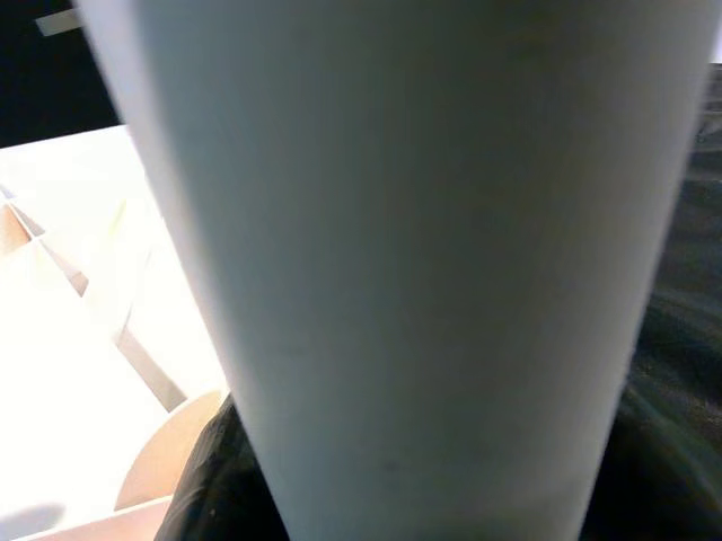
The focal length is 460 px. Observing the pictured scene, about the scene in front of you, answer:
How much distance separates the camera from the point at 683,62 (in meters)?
0.054

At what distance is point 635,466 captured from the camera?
0.061 metres

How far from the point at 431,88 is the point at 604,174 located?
0.023 metres

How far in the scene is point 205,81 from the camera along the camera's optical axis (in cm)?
4.2

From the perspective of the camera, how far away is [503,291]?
0.048 metres

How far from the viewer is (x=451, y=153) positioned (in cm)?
4.1

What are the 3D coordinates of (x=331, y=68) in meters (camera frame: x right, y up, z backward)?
(-0.003, 0.017, -0.039)

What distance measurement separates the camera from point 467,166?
4.1 centimetres

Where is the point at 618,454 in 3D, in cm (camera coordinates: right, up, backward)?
(3.5, -2.6, -6.2)

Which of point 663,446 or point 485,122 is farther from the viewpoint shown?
point 663,446

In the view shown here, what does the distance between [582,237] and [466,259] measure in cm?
1.5

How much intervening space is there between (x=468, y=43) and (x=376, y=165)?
1.3 cm

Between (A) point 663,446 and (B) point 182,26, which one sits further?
(A) point 663,446

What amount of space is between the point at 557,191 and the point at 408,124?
0.017 meters

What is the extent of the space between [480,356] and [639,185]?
3.2 cm

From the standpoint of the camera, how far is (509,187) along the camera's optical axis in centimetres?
4.3

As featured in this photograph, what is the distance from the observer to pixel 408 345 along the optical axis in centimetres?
4.9

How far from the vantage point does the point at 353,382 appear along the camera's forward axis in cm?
5.2

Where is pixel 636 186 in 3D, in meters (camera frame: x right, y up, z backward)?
(0.035, 0.010, -0.059)
